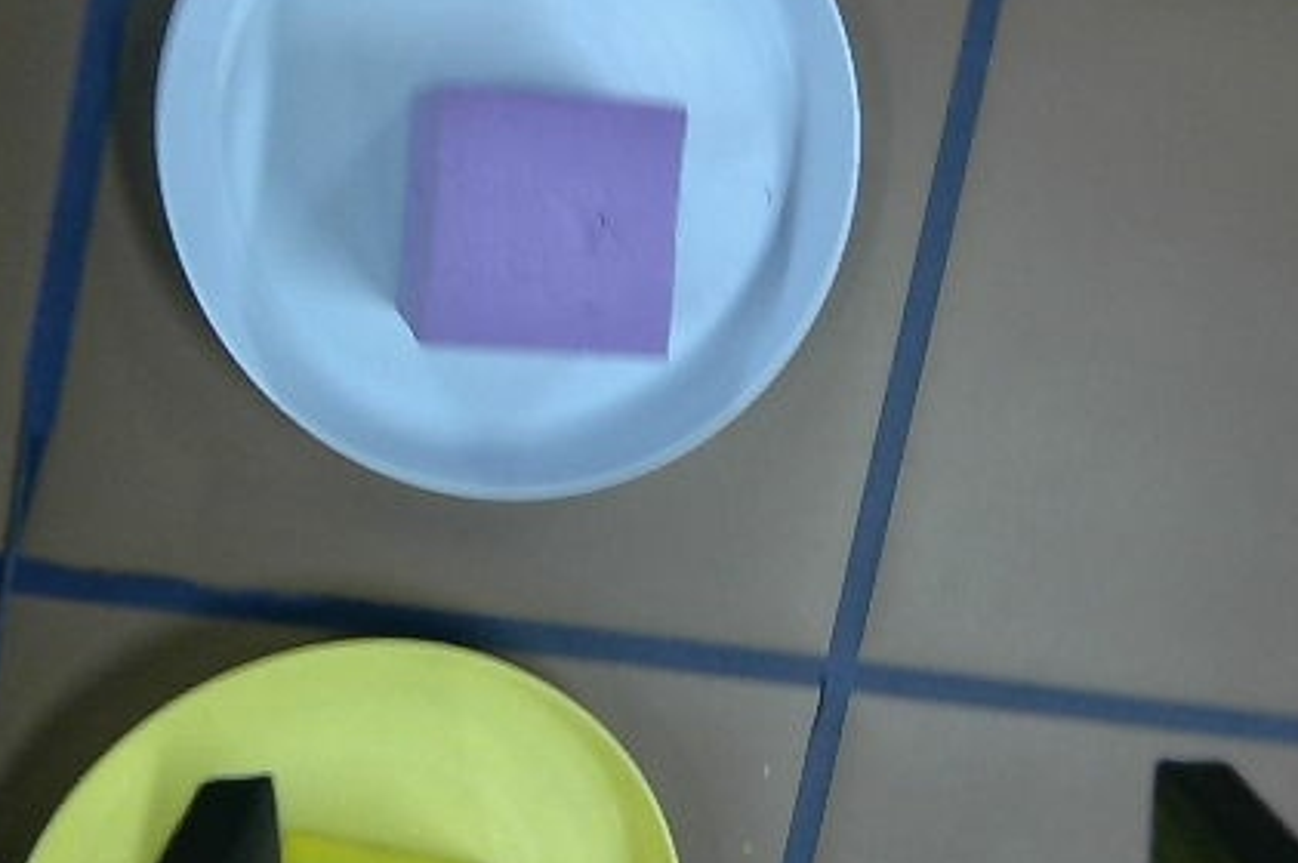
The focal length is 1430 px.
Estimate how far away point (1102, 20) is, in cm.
43.7
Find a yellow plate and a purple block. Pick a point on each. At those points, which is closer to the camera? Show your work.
Yellow plate: at (417, 747), depth ~ 40.8 cm
Purple block: at (541, 192), depth ~ 34.9 cm
Comparison: 34.9 < 40.8
Closer to the camera: purple block
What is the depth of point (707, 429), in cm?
41.3
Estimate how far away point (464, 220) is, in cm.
34.6
